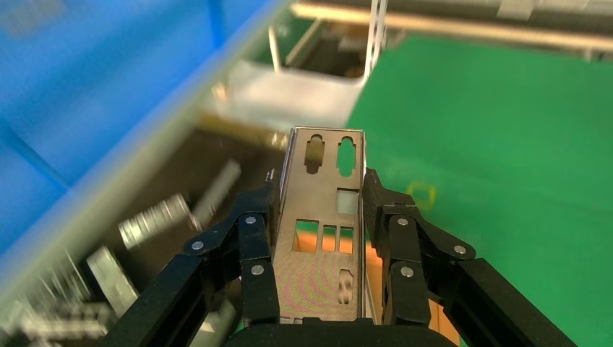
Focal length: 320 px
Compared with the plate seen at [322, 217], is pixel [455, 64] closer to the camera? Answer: No.
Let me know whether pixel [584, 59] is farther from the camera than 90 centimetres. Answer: No.
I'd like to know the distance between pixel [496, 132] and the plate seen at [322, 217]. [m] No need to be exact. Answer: 0.47 metres.
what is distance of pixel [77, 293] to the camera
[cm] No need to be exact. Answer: 46 centimetres.
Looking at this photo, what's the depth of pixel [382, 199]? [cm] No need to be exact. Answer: 14 centimetres.
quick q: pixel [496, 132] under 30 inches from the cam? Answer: Yes.
